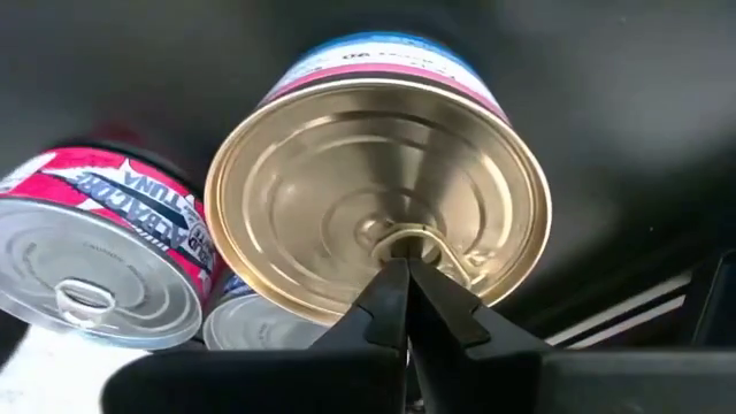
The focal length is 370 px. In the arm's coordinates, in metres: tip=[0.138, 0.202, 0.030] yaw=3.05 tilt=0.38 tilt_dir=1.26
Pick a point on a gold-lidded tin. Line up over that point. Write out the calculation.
Gold-lidded tin: pixel (374, 235)
Spot straight below the gripper: (413, 190)
Error right in the picture ~ -0.012 m
Error up in the picture ~ 0.008 m (measured parallel to the ground, though from here the point appears below the landing spot)
Picture right, in the arm's axes = (cos(yaw), sin(yaw)) = (cos(3.05), sin(3.05)) = (-0.996, 0.091)
Picture up, in the arm's axes = (-sin(yaw), cos(yaw)) = (-0.091, -0.996)
Move = error right * picture right + error up * picture up = -0.012 * (-0.996, 0.091) + 0.008 * (-0.091, -0.996) = (0.011, -0.009) m
Target = tip + move = (0.138, 0.202) + (0.011, -0.009) = (0.149, 0.193) m
Length of the move = sqrt(0.011**2 + (-0.009)**2) = 0.014 m
Lined up before the move (within 0.02 m)? 0.014 < 0.02, so yes
